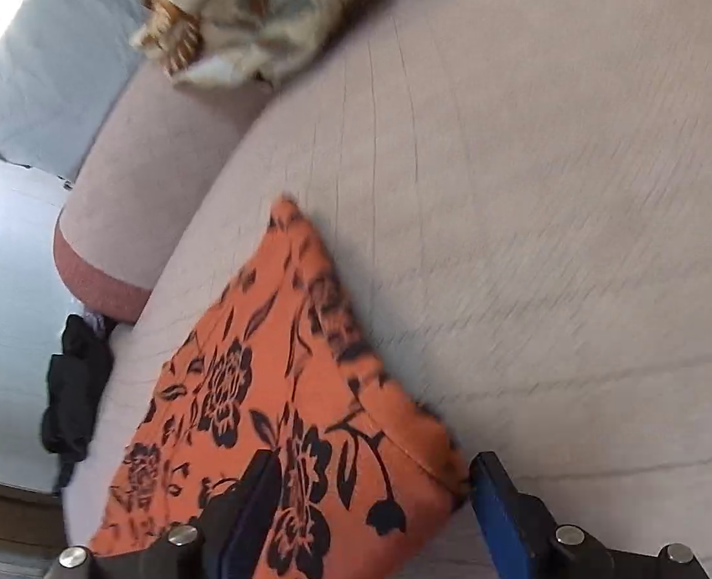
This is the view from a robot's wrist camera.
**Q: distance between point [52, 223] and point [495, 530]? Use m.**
Looks like 0.984 m.

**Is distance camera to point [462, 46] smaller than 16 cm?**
No

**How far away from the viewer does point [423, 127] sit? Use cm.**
I'd say 23.5 cm.

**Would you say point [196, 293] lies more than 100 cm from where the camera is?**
No

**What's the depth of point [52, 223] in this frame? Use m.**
0.701 m.

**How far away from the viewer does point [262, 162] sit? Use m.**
Point [262, 162] sits about 0.403 m away.

